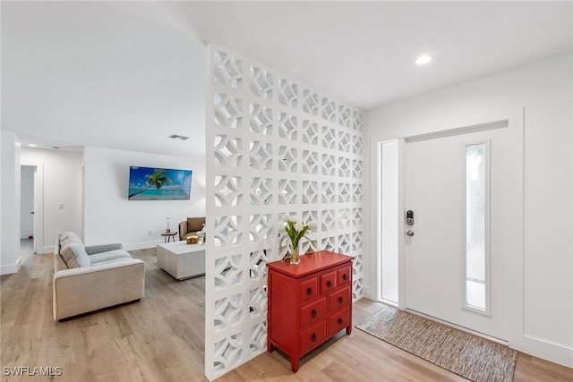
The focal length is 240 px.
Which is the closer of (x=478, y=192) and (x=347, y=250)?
(x=478, y=192)

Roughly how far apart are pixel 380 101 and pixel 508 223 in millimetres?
1820

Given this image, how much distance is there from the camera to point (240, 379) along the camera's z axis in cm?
181

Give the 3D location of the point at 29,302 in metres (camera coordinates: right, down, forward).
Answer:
(-3.21, 1.39, 3.01)

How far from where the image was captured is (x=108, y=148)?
549 cm

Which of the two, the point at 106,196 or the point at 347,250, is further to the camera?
the point at 106,196

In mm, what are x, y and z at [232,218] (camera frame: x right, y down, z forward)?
(-447, 229, 1992)

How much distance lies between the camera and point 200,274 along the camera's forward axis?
4121mm

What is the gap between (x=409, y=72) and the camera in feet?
7.48

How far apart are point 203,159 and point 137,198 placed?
1.96 metres

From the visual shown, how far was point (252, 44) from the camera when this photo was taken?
1.88 meters

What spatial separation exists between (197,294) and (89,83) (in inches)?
112

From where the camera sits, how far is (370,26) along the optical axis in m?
1.66

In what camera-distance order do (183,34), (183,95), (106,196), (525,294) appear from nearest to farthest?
(183,34)
(525,294)
(183,95)
(106,196)

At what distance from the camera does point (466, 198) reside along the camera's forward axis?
2496 mm

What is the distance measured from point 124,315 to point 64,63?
2.66 meters

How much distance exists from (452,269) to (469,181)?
3.11 ft

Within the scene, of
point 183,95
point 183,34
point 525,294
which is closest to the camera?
point 183,34

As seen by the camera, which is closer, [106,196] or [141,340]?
[141,340]

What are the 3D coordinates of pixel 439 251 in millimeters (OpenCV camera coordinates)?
(1678, 669, 2652)

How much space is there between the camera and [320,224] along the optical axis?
2.69 metres

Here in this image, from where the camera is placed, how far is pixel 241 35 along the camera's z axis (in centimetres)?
177

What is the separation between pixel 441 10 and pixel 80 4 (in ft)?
7.34
